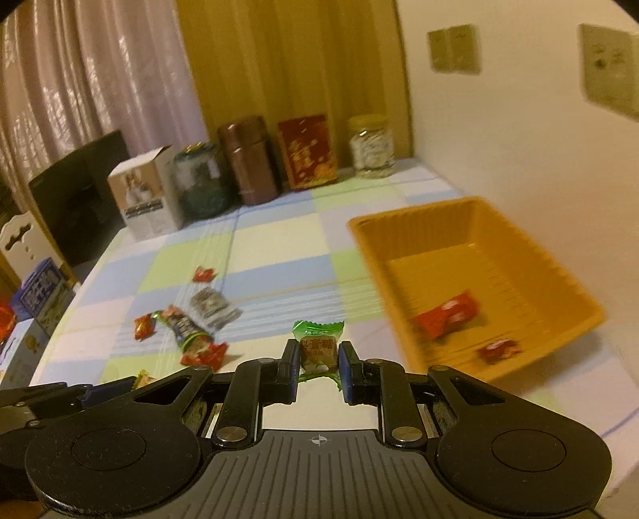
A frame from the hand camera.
Input: Quick one: the spot at column 435, row 256 or the spot at column 169, row 158, which is farther out from the camera?
Output: the spot at column 169, row 158
Input: delta depth the spot at column 234, row 136 vs the spot at column 361, row 230? No need to be exact.
Output: 7 in
Input: Pick the nearer of the spot at column 155, row 115 and the spot at column 360, row 220.
Output: the spot at column 360, row 220
Input: I want to know how far the spot at column 436, row 308 is from the camera. No need to be exact.
Output: 12 in
